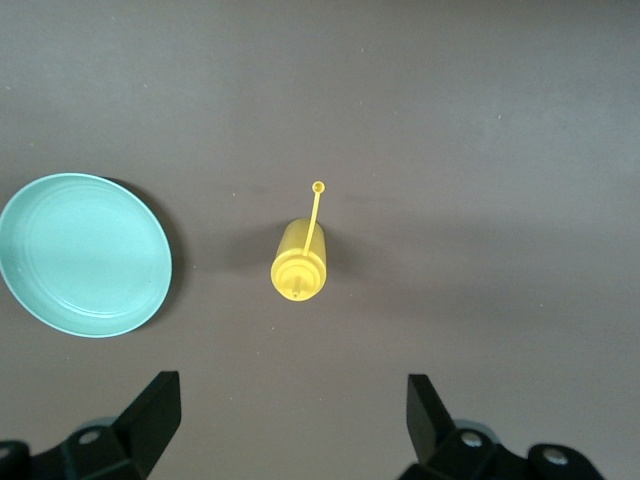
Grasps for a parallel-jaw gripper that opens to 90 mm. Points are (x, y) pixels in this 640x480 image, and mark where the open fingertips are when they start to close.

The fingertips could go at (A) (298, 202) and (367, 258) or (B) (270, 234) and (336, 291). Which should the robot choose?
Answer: B

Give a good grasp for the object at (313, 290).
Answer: [[281, 233], [338, 278]]

